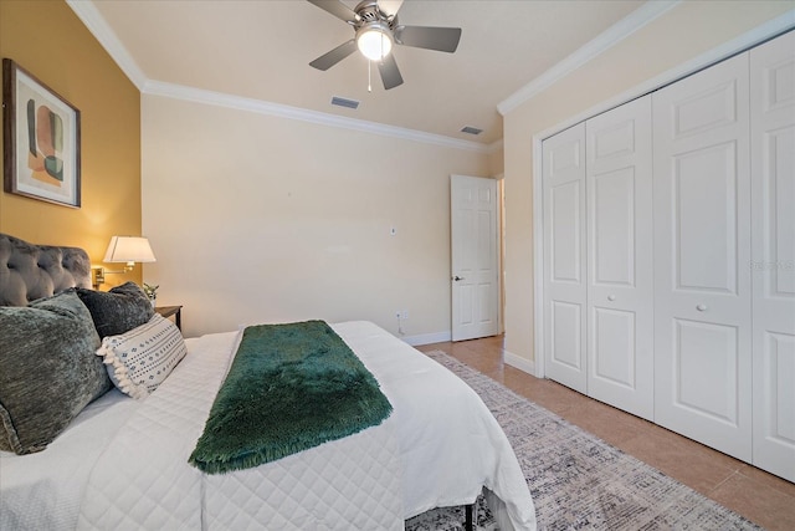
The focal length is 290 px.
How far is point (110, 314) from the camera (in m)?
1.376
